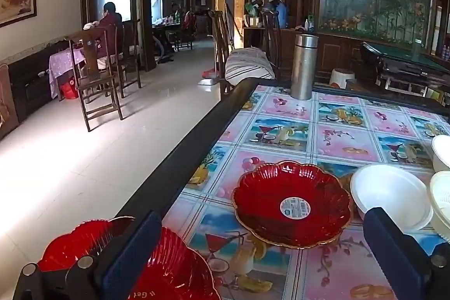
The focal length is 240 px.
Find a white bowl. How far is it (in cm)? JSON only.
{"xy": [393, 189], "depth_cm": 33.0}
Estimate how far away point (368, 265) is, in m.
0.24
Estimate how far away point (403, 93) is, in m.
2.00
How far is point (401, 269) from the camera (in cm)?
6.7
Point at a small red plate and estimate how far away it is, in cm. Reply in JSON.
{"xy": [292, 204], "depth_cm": 33.1}
